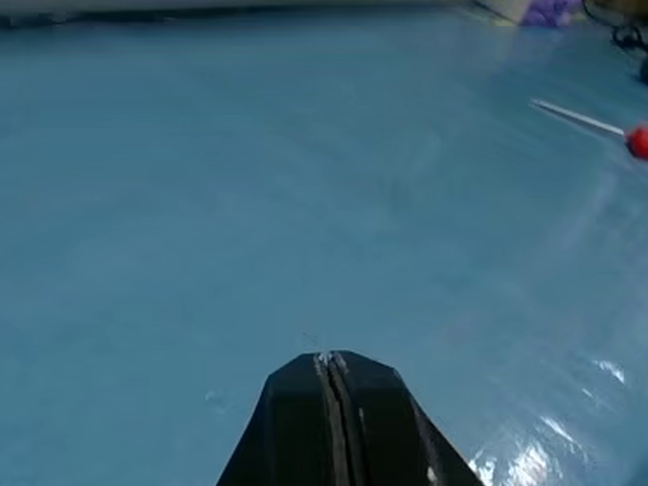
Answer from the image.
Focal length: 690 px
does point (439, 364) sit further than 30 in away from the lens
No
Does point (98, 457) lie farther from the camera than point (243, 455)?
Yes
Between point (354, 297) and point (368, 434), which is at greater depth?
point (354, 297)
Estimate the camera's range to point (485, 225). I need it in inches.
17.4
How far from the camera would you say point (342, 312) is (inches)?
12.9
